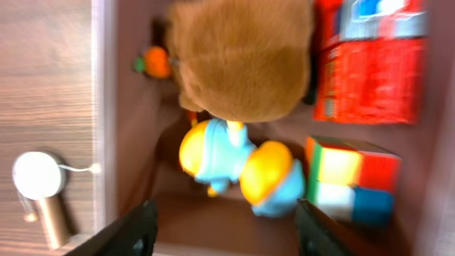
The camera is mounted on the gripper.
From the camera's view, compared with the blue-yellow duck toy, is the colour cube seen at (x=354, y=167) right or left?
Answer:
right
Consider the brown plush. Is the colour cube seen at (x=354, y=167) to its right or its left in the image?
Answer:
right
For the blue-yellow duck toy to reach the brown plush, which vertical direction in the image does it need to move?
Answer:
up
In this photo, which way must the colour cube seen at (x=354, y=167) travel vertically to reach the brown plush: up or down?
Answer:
up
